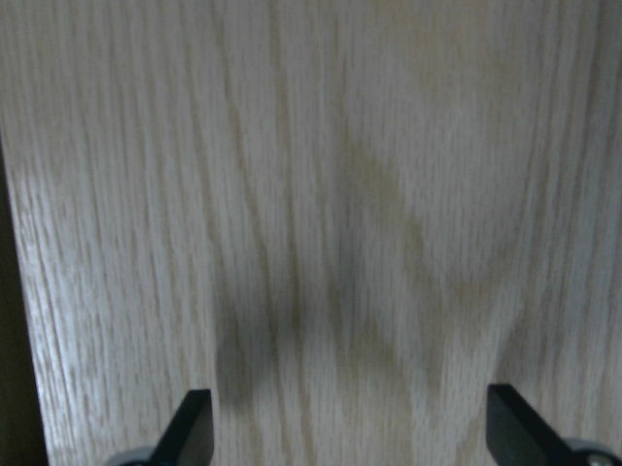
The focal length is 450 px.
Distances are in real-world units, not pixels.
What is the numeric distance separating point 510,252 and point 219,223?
0.103 meters

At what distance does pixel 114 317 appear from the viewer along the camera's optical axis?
0.162 metres

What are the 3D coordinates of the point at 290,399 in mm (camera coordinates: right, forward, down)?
(-8, 168, 61)

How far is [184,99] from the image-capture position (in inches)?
5.91

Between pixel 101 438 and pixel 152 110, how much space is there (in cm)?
12.3

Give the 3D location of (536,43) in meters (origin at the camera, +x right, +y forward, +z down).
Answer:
(0.074, 0.148, -0.063)

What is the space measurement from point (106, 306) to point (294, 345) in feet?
0.226

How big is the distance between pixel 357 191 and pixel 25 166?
0.372 feet

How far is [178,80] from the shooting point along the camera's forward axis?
149mm

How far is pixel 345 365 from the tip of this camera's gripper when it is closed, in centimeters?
1.1

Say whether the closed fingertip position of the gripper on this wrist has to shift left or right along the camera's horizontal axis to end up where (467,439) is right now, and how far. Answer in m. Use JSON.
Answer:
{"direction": "right", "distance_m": 0.047}

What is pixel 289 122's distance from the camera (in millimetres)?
152

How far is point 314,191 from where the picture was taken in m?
0.156

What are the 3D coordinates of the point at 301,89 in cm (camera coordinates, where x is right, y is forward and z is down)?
(-0.4, 15.0, -4.8)

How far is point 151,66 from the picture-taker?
5.84 inches

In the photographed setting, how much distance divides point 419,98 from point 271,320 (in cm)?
9.3

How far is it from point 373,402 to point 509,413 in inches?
2.11

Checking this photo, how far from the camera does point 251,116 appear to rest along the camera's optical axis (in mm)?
151

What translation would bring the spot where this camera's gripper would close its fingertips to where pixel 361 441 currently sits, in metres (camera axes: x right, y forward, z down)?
(0.006, 0.011, 0.021)

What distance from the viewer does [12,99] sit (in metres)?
0.150

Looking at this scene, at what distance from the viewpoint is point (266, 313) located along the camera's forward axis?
0.532 feet
